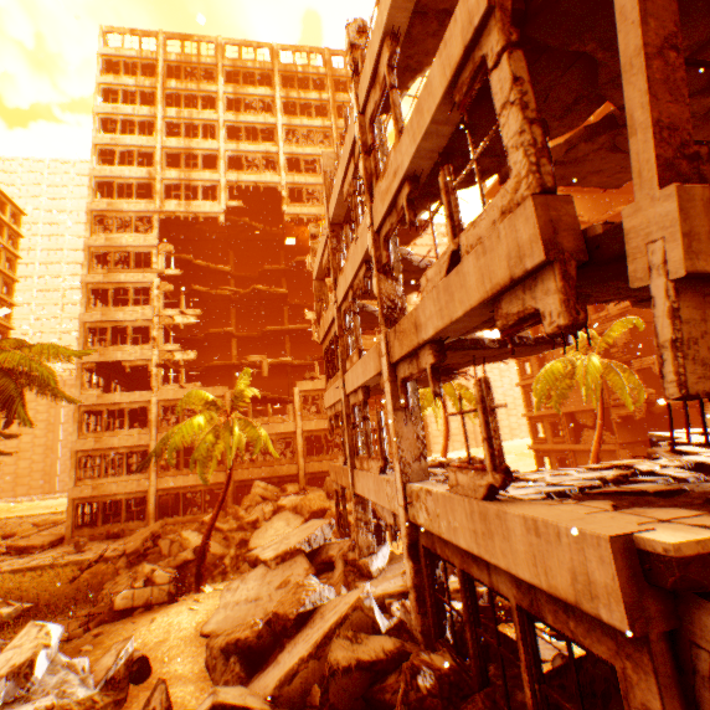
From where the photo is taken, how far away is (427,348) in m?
6.56

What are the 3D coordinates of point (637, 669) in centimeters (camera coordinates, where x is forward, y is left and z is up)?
(314, -214, -238)

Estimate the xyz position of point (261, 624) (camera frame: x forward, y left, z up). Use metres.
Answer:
(8.69, 2.04, -5.82)

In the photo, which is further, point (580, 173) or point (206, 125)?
point (206, 125)

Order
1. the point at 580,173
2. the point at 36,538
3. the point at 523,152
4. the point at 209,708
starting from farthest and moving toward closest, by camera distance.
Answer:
the point at 36,538
the point at 580,173
the point at 209,708
the point at 523,152

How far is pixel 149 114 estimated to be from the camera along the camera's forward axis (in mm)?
32542

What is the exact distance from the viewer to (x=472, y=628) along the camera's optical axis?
19.0ft

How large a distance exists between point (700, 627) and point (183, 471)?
28951 mm

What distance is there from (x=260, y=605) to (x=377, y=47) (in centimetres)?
1438

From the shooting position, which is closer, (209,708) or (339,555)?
(209,708)

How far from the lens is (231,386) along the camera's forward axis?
43536 mm

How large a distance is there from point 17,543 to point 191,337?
60.8 feet

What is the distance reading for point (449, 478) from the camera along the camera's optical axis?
19.8ft

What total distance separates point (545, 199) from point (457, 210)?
1.88 m

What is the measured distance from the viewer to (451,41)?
199 inches

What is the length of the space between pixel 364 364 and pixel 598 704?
7261 millimetres

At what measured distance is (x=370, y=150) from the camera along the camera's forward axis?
930 cm

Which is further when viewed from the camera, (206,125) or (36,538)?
(206,125)

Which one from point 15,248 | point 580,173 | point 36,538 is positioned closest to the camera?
point 580,173

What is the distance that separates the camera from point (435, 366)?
21.6 feet

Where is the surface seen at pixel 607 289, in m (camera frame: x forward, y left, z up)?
(5.27, -3.29, 0.86)

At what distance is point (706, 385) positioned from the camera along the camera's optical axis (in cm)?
304

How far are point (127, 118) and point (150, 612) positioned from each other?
36.3m
